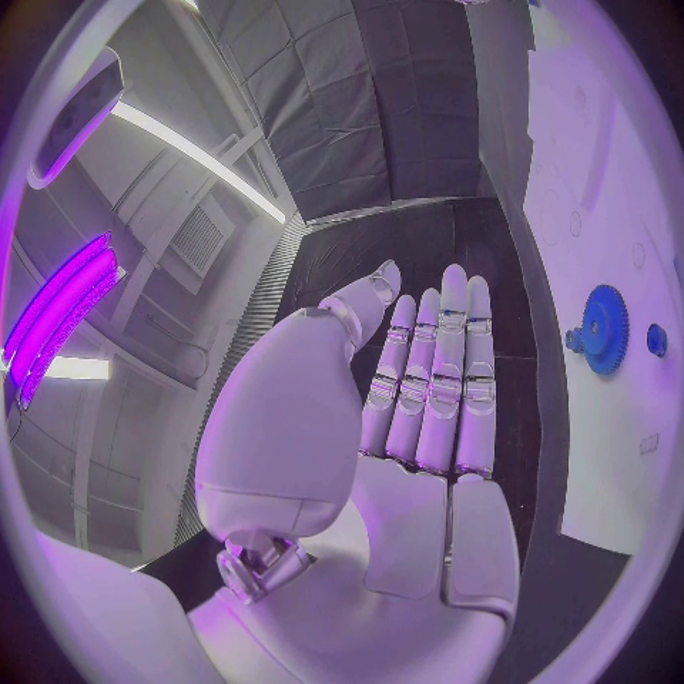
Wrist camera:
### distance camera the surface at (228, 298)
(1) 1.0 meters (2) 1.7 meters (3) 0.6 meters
2

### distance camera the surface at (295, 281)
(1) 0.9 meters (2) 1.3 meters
2

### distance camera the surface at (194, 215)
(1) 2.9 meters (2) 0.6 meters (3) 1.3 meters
3

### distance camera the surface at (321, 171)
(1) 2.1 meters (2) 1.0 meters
2

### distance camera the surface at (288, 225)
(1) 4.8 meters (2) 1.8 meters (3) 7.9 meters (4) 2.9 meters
2

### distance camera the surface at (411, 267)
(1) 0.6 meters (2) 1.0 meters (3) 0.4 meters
2

